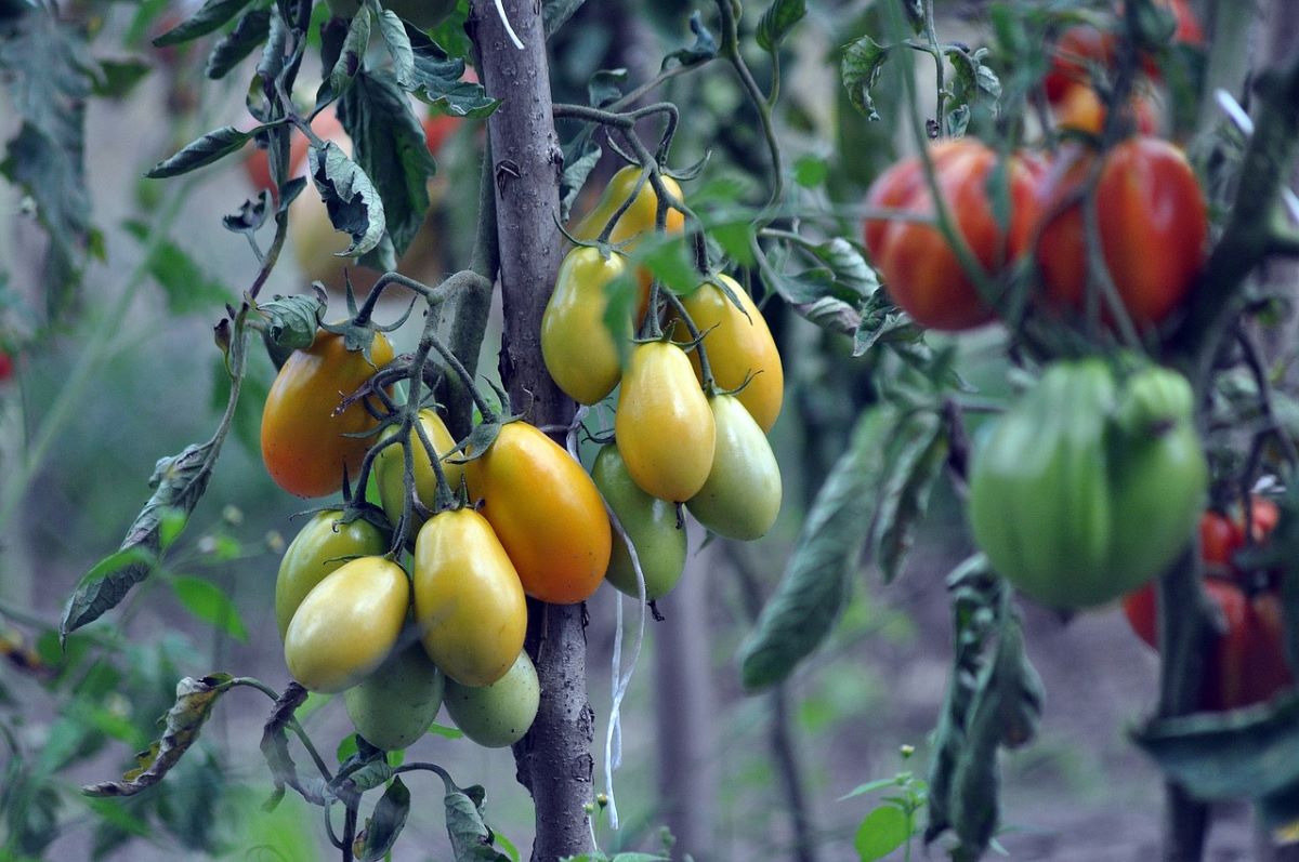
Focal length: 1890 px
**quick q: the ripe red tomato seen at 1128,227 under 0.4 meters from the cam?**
No.

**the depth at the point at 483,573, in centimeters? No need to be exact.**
~69 centimeters.

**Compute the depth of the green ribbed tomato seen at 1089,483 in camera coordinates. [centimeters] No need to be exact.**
~54 centimeters.

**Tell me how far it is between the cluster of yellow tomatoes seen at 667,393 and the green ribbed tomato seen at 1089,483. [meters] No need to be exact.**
~0.21 meters.

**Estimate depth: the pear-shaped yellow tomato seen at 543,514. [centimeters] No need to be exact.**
~71 centimeters.

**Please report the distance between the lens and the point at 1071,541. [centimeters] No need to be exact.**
~54 centimeters.

